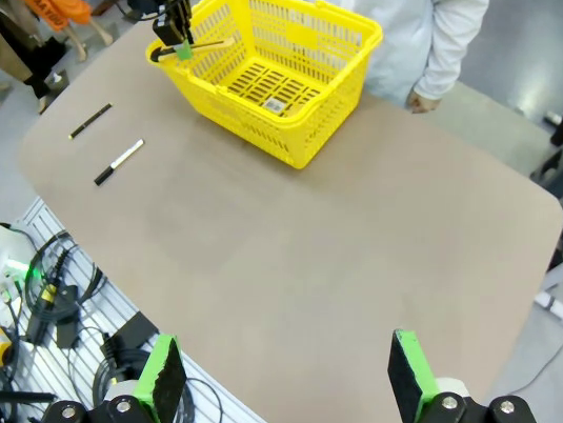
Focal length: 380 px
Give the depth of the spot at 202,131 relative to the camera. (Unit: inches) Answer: Around 30.4 inches
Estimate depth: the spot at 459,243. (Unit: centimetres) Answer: Around 55.5 centimetres
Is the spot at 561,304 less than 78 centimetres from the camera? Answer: No
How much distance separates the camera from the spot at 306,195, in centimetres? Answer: Around 67.4 centimetres
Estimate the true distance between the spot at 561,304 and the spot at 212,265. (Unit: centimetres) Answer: Around 143.6 centimetres
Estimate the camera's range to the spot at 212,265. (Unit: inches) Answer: Around 26.6 inches
